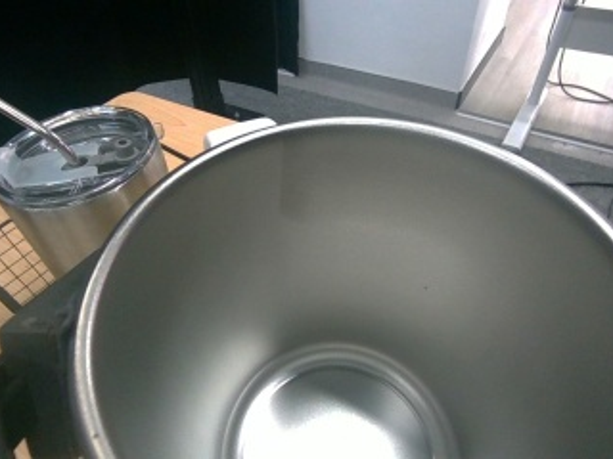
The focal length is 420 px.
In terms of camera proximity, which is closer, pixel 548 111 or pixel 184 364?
pixel 184 364

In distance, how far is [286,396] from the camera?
0.11 meters

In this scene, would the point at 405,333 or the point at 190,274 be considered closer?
the point at 190,274

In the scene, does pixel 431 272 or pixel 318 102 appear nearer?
pixel 431 272

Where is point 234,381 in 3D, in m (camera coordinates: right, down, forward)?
(-0.018, 0.038, 0.104)

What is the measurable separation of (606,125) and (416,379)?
199.0 cm

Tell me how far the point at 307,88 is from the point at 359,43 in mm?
300

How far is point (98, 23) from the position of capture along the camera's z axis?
3.742 feet

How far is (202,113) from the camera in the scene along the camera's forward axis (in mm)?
570

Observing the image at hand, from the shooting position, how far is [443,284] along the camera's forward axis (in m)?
0.10

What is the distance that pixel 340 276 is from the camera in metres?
0.11

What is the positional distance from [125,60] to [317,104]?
2.668 ft

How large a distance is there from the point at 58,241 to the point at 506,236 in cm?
21.5

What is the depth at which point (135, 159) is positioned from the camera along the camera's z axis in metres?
0.22

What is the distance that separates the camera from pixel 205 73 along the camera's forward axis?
1543 mm

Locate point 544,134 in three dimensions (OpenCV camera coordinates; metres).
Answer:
(0.945, -0.376, 1.637)

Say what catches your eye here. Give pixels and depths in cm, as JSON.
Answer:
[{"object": "metal straw", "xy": [6, 108], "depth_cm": 20.6}, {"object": "lidded tumbler", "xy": [77, 192], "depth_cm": 20.6}]

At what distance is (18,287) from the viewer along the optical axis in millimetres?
370
